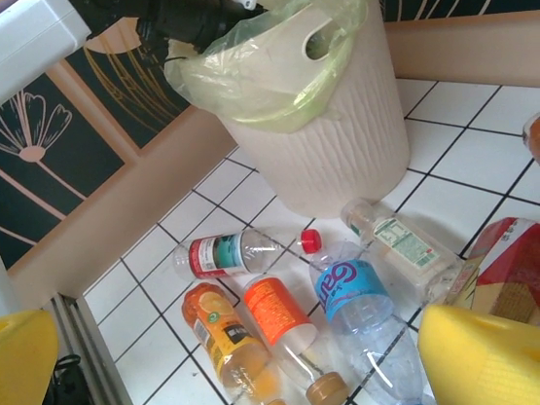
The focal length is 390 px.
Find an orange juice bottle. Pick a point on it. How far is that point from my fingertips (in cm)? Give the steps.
Where the fingertips would meet: pixel (236, 328), depth ≈ 9.3 cm
Orange juice bottle: pixel (246, 371), depth ≈ 41.6 cm
Forward = object depth - fingertip depth = 41.6 - 9.3 = 32.3 cm
Right of the fingertips ≈ 1.8 cm
Down from the fingertips ≈ 16.7 cm
Total distance = sqrt(forward^2 + right^2 + down^2) = sqrt(32.3^2 + 1.8^2 + 16.7^2) = 36.4 cm
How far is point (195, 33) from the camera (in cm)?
38.0
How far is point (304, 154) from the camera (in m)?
0.48
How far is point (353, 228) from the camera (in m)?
0.49
